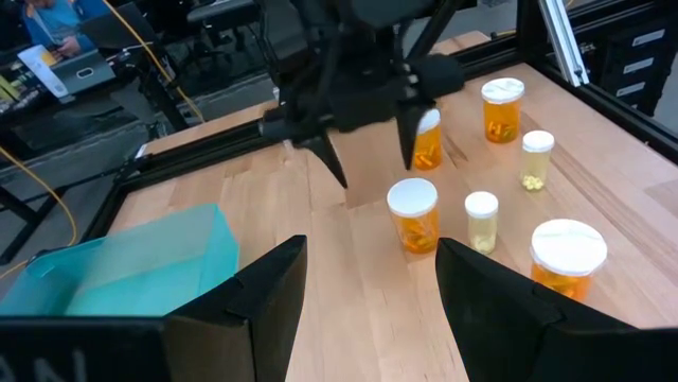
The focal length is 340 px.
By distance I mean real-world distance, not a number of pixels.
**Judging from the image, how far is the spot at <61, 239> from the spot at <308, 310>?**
2.672 m

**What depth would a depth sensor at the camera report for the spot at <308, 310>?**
0.338 m

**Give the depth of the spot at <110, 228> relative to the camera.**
0.549 m

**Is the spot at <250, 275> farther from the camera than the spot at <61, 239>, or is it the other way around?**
the spot at <61, 239>

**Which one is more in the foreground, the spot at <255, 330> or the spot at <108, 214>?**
the spot at <255, 330>

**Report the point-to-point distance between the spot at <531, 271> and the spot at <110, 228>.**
0.594 m

